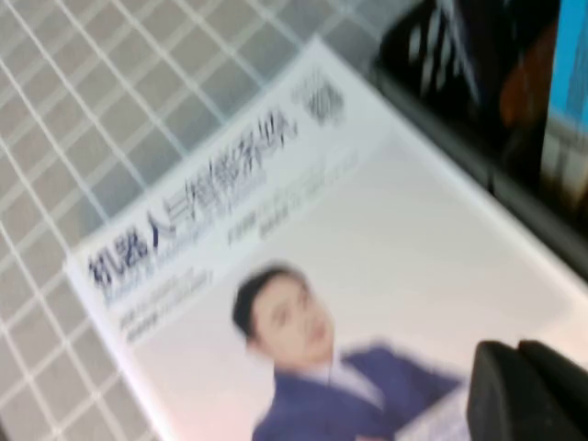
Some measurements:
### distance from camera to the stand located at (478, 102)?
26.0 cm

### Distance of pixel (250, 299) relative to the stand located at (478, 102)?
15.3 cm

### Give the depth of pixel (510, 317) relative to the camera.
25.2 cm

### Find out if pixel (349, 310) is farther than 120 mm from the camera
yes

